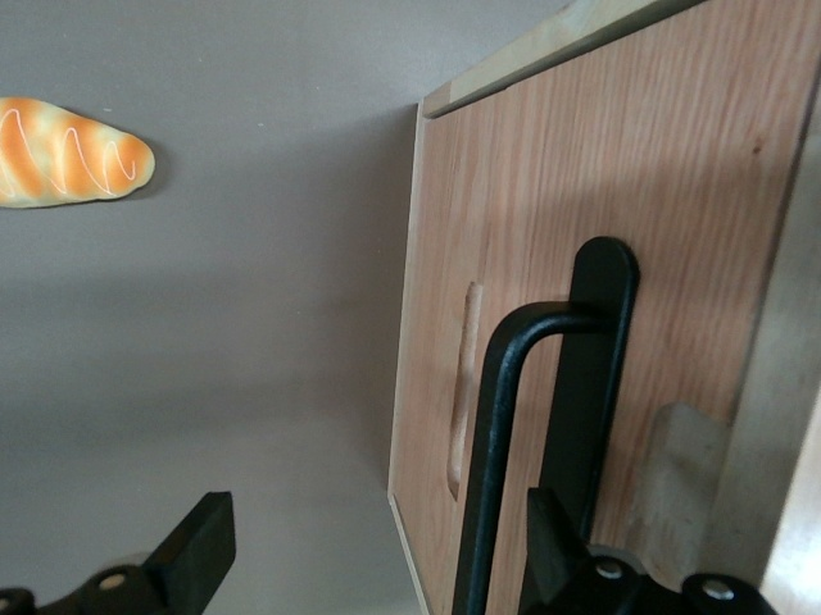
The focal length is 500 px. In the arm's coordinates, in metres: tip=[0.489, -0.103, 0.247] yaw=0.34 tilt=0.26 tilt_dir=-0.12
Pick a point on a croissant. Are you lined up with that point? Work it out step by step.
Croissant: at (64, 153)
Spot straight below the gripper: (326, 298)
Error right in the picture ~ -0.153 m
Error up in the picture ~ 0.110 m
Picture right, in the arm's axes = (cos(yaw), sin(yaw)) = (cos(0.34), sin(0.34)) = (0.943, 0.333)
Picture up, in the arm's axes = (-sin(yaw), cos(yaw)) = (-0.333, 0.943)
Move = error right * picture right + error up * picture up = -0.153 * (0.943, 0.333) + 0.110 * (-0.333, 0.943) = (-0.181, 0.053) m
Goal = tip + move = (0.489, -0.103) + (-0.181, 0.053) = (0.308, -0.050) m
Distance to move = sqrt((-0.181)**2 + 0.053**2) = 0.189 m
Lined up (within 0.02 m)? 0.189 >= 0.02, so no
